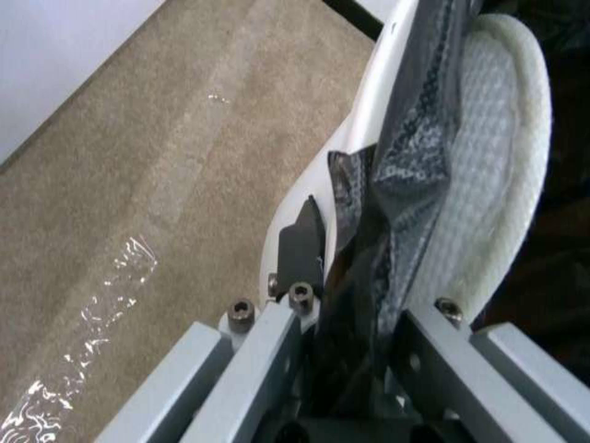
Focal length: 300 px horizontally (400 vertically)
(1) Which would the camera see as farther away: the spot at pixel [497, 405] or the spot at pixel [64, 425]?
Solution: spot at pixel [64, 425]
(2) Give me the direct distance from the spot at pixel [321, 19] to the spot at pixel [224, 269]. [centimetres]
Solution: 68.3
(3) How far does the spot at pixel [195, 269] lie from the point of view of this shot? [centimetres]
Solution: 45.3
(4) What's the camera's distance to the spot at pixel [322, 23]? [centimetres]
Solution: 88.6
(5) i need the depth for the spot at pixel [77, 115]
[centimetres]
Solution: 46.7
